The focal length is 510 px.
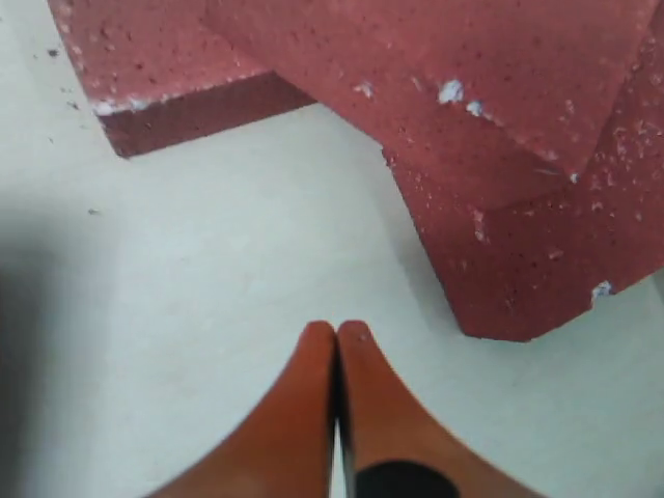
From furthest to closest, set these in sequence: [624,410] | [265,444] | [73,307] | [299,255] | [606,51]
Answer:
[624,410]
[299,255]
[73,307]
[606,51]
[265,444]

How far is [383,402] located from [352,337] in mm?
25

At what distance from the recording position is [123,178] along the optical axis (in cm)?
20.6

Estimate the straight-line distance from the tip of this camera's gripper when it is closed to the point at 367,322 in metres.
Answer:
0.107

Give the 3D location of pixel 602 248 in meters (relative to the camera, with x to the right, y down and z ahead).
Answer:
(0.106, 0.009, 0.202)

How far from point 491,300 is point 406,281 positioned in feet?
0.138

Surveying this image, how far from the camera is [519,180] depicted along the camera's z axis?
0.517 feet

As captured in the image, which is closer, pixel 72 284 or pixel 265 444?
pixel 265 444

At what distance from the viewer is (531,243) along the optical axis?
193 mm

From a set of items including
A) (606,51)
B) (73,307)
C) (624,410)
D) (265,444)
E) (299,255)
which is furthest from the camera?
(624,410)

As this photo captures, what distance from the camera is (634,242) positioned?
8.15 inches

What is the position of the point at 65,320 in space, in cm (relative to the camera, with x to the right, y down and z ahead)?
(-10.0, 3.6, 19.4)

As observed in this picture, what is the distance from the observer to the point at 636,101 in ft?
0.723

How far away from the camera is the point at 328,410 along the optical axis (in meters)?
0.084

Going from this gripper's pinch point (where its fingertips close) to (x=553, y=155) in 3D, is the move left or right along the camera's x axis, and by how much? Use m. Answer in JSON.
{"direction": "right", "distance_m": 0.060}

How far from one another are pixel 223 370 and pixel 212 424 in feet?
0.068

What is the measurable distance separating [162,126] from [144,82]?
0.074 ft

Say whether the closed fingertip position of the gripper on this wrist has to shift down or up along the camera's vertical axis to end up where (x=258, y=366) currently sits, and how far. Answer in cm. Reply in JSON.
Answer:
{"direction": "down", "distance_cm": 2.6}

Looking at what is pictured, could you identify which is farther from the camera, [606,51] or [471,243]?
[471,243]

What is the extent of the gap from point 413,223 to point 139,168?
0.122 metres

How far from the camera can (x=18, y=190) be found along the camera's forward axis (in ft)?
0.642

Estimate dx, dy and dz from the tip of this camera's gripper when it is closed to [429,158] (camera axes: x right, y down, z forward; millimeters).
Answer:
(32, -55, 56)

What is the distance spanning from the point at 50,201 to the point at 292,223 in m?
0.094

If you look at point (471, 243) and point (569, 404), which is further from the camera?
point (569, 404)

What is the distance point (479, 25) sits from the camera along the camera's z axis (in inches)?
5.59

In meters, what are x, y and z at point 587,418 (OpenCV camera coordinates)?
(0.123, 0.092, 0.247)

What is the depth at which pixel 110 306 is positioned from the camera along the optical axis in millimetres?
199
